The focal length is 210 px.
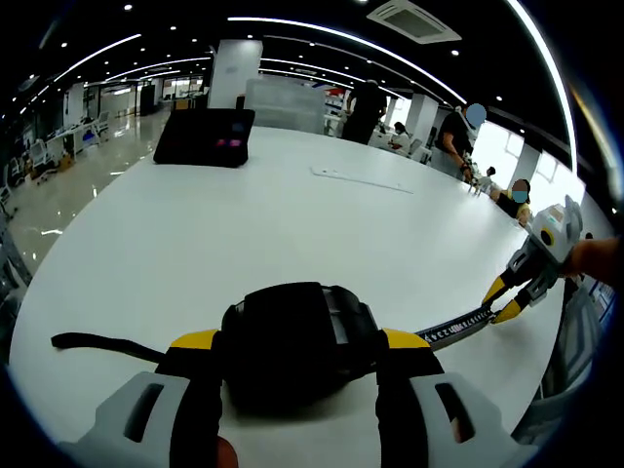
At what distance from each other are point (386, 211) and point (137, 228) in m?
0.441

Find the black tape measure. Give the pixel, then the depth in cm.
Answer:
[297, 336], 7.5 cm

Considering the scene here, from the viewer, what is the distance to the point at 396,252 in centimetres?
29.0

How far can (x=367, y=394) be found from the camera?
12.7 centimetres

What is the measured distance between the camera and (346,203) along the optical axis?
38.4 cm

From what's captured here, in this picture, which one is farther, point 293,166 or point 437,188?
point 437,188

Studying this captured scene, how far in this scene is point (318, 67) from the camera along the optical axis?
483.9cm

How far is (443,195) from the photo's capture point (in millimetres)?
661

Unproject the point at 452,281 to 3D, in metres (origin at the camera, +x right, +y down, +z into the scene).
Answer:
(0.228, 0.070, 0.258)

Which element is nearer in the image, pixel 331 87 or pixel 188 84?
pixel 188 84

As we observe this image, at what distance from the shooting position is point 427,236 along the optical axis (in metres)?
0.355

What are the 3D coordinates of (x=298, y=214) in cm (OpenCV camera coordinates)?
(-1.2, -3.3, 31.5)

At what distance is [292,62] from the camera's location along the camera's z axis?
15.399 ft

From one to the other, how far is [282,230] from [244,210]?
0.072 meters

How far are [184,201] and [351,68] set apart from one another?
6.883 metres

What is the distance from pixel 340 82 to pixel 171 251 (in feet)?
23.653

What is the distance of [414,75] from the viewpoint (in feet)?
11.887

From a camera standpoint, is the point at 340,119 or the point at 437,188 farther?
the point at 340,119

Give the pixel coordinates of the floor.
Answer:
[54,205]
